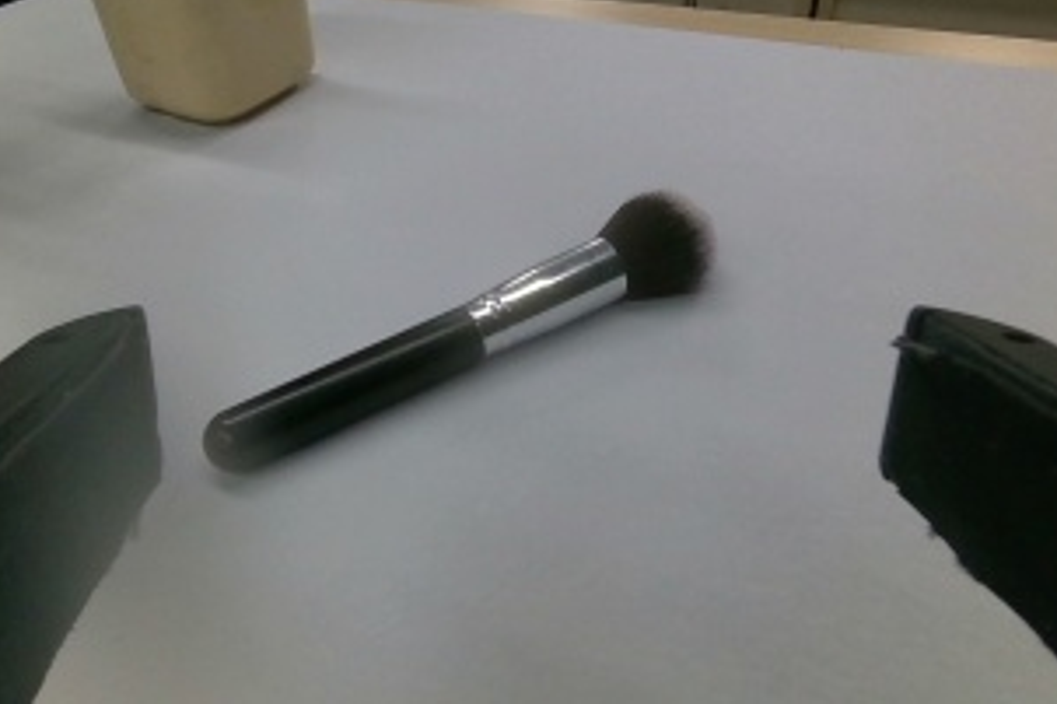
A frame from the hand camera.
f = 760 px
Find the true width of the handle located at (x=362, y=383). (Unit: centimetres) around 1.6 centimetres
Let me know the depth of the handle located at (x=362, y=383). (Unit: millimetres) around 206 millimetres
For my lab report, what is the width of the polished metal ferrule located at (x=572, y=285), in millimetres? around 18 millimetres
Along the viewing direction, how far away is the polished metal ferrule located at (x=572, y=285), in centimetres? around 22.8 centimetres
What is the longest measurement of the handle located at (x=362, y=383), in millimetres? around 80 millimetres
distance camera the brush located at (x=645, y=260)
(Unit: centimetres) around 23.4 centimetres
